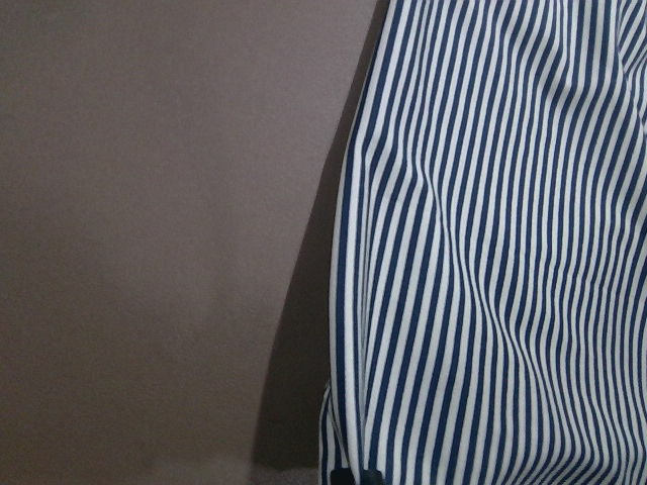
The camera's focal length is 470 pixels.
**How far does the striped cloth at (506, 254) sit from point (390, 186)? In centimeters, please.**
My estimate is 6.5 cm.

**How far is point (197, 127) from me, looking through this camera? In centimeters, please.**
It's 17.9 cm away.

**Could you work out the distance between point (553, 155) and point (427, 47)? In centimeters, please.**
roughly 8.4 cm

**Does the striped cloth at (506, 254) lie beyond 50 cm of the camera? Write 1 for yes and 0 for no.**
0

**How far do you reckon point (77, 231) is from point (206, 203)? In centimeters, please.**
Looks like 4.5 cm.

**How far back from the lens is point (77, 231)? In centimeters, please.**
About 16.0 cm.

